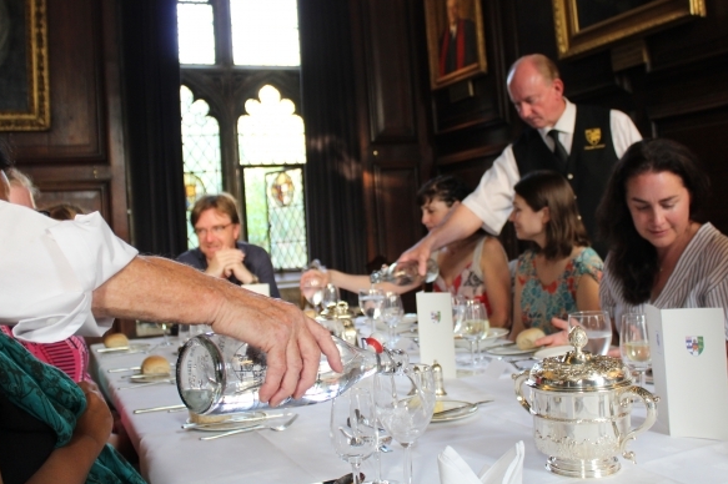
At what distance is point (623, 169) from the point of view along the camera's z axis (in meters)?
2.49

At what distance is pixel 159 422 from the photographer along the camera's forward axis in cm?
183

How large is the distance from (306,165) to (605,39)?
9.82 feet

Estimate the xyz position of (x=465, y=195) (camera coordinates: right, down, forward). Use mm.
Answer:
(550, -255, 4334)

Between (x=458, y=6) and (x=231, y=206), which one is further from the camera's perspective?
(x=458, y=6)

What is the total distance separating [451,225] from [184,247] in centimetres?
309

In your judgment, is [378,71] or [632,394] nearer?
[632,394]

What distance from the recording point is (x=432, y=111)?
6.71 meters

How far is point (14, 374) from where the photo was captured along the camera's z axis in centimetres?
127

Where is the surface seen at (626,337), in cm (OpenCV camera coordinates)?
(57, 21, 175)

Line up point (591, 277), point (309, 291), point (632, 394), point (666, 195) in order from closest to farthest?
point (632, 394) < point (666, 195) < point (591, 277) < point (309, 291)

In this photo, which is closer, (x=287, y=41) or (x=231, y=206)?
(x=231, y=206)

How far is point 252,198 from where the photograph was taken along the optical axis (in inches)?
297

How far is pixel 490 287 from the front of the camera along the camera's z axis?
3.77 m

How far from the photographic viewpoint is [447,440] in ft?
4.85

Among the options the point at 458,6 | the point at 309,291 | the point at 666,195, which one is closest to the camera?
the point at 666,195

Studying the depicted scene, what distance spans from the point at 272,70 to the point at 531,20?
303 cm

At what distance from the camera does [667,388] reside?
1427 mm

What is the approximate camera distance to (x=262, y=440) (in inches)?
62.2

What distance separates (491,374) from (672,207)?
759mm

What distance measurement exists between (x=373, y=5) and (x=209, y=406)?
5.98m

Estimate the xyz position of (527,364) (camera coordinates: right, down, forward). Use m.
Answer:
(0.46, 0.34, 2.23)

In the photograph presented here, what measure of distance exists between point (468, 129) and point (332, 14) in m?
1.57
